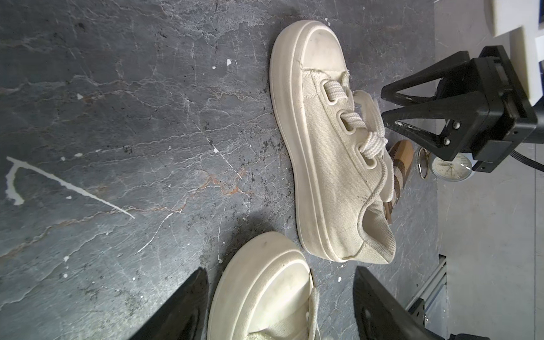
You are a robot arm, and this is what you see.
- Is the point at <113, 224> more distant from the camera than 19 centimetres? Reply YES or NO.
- NO.
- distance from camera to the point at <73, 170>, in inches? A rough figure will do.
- That's 5 inches.
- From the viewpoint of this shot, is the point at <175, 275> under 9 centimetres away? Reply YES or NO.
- NO.
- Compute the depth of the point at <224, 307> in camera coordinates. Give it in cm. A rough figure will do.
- 17 centimetres.
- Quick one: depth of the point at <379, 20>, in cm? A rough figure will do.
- About 36 centimetres from the camera.
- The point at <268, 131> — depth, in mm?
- Approximately 224 millimetres.
